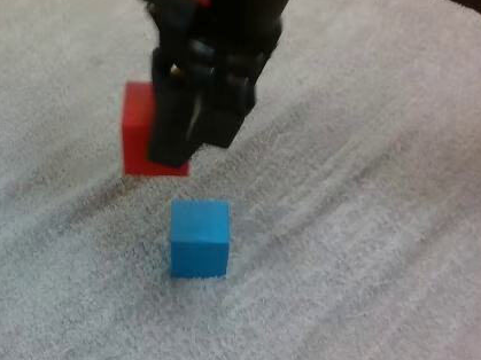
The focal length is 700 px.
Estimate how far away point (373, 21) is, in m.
0.630
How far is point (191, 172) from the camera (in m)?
0.529
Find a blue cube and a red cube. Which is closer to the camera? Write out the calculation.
Blue cube: pixel (201, 222), depth ≈ 45.3 cm
Red cube: pixel (137, 124), depth ≈ 39.2 cm
Depths: 39.2 < 45.3
Closer: red cube
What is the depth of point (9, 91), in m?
0.587
